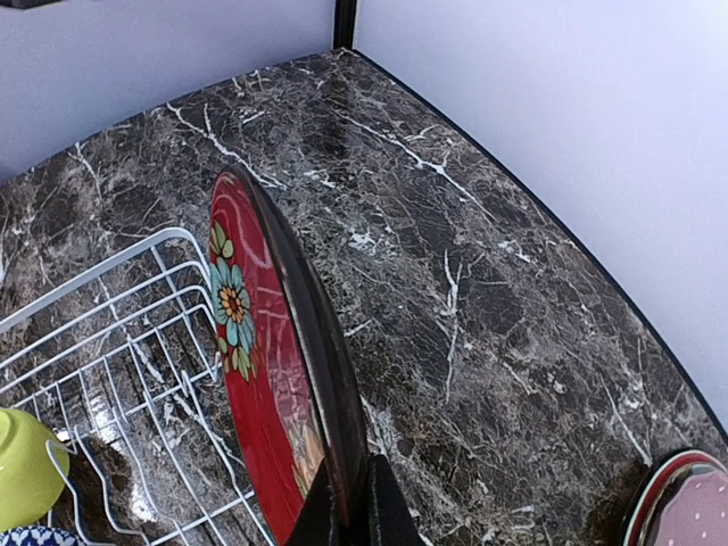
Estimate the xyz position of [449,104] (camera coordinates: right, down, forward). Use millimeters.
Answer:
(153, -269, 566)

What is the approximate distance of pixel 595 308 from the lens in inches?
15.86

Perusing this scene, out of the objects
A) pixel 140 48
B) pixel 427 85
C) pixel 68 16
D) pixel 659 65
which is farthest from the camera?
pixel 427 85

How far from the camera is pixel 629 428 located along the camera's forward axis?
0.328 metres

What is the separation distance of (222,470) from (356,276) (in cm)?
22.7

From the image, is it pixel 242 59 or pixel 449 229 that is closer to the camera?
pixel 449 229

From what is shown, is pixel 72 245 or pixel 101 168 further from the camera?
pixel 101 168

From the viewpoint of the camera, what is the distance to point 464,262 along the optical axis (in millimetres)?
420

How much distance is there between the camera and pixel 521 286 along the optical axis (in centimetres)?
41.0

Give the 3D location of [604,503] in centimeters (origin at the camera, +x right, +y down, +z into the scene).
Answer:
(25.0, 22.9, 28.6)

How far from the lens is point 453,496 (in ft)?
0.958

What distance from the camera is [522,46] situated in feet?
1.343

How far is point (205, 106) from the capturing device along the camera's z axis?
0.533 m

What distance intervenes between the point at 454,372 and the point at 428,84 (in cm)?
46.7

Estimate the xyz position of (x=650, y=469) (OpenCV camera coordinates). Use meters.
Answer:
(0.298, 0.196, 0.278)

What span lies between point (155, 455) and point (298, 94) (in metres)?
0.523

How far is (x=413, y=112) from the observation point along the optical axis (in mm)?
559

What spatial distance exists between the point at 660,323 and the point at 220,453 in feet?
1.762

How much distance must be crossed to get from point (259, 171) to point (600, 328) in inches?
17.85

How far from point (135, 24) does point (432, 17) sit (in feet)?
1.484

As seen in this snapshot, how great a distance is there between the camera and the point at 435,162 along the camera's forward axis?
502 millimetres

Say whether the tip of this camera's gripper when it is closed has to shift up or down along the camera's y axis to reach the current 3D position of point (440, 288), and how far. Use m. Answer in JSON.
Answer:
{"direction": "up", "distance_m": 0.037}

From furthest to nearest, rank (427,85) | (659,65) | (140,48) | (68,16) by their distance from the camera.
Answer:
(427,85) → (140,48) → (68,16) → (659,65)

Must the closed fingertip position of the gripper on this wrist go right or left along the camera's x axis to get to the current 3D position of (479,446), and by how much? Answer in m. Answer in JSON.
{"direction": "right", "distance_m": 0.113}

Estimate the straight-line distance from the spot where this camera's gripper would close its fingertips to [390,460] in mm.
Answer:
240

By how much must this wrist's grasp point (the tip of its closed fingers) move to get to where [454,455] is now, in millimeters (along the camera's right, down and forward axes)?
(89, 108, 217)

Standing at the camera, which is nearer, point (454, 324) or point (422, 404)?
point (422, 404)
